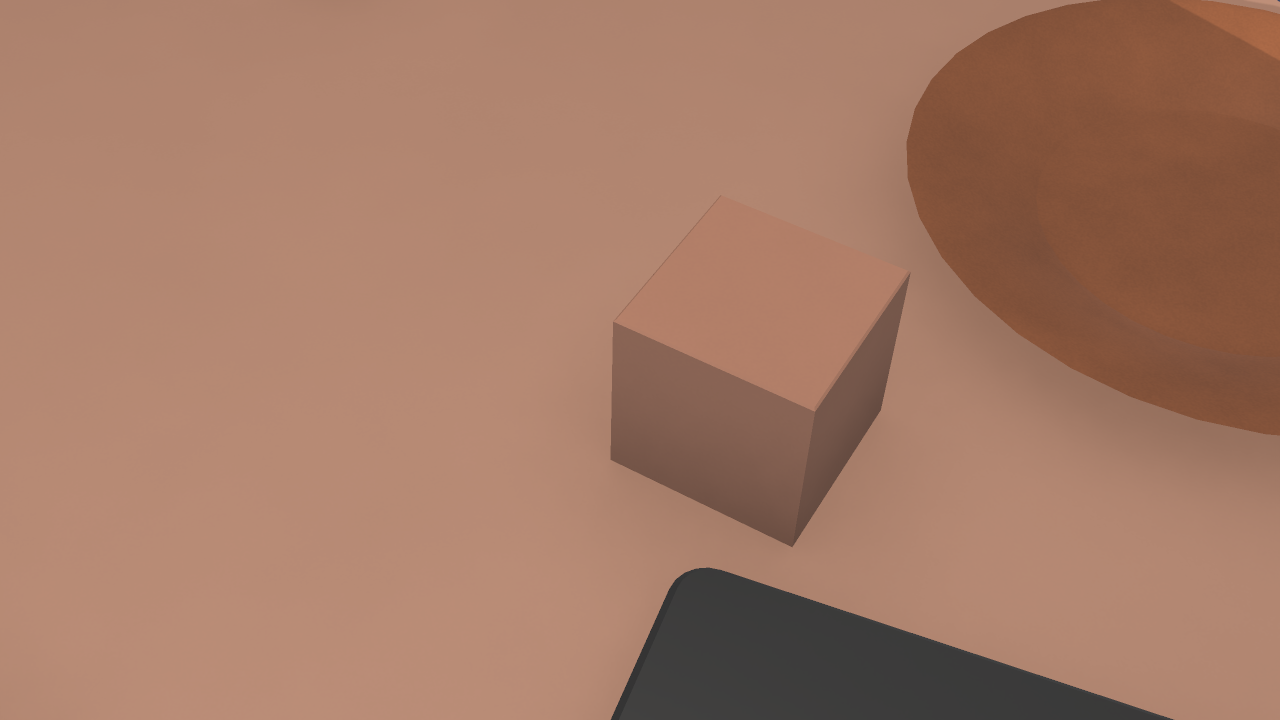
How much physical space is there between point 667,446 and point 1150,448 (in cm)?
12.6

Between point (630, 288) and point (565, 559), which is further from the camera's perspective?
point (630, 288)

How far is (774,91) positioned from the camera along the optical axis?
19.14 inches

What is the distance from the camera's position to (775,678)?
329 mm

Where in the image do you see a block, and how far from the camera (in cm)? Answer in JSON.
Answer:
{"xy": [753, 366], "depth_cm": 33.7}

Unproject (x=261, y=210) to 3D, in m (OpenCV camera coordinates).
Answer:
(-0.109, -0.043, 0.442)

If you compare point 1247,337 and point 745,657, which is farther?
point 1247,337

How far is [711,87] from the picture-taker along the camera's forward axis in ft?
1.60

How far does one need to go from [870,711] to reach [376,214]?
0.680 ft

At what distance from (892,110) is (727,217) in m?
0.13

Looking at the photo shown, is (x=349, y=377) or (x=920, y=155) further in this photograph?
(x=920, y=155)

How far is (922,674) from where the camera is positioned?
331 mm

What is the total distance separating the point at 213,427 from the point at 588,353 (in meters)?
0.10

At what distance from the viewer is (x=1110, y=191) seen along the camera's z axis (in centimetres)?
45.2

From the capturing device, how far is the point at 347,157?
45.9cm

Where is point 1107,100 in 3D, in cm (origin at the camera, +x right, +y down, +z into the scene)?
(14.5, -8.1, 47.7)

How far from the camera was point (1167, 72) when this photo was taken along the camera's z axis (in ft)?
1.58

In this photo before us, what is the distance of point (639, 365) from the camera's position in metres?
0.35
